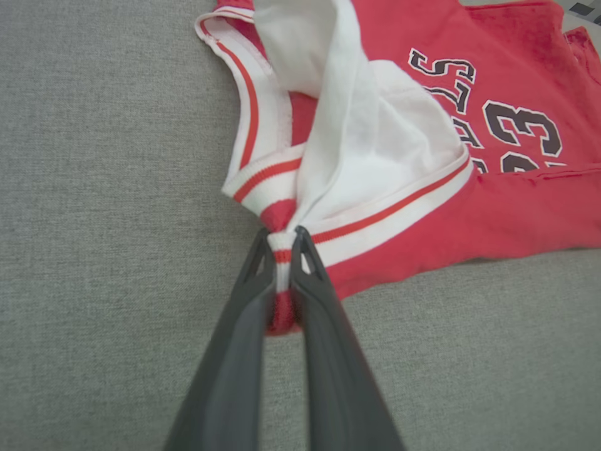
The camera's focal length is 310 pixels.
**Question:** What is the direct line distance between the surface at (43, 127) and the surface at (2, 432)? Answer in cm. Return JSON.
**Answer:** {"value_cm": 14.0}

**Question:** What's the z-distance of the surface at (329, 119) from the camera? Answer in cm. Return JSON.
**Answer:** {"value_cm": 11.4}

**Question:** Camera-to-surface at (2, 432) range? Answer in cm. Return JSON.
**Answer:** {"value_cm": 10.9}

**Question:** how far away is the surface at (517, 178) from the surface at (189, 358)
Answer in cm. Return JSON.
**Answer:** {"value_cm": 24.9}

**Question:** Please report the distance between the lens and the surface at (43, 127). Answer in cm. Return JSON.
**Answer:** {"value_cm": 14.0}

**Question:** Is the surface at (193, 121) further away from the camera than the surface at (517, 178)? Return JSON.
**Answer:** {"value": false}

**Question:** In this picture, how far from the camera is the surface at (522, 155)? Answer in cm. Return JSON.
**Answer:** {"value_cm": 24.5}

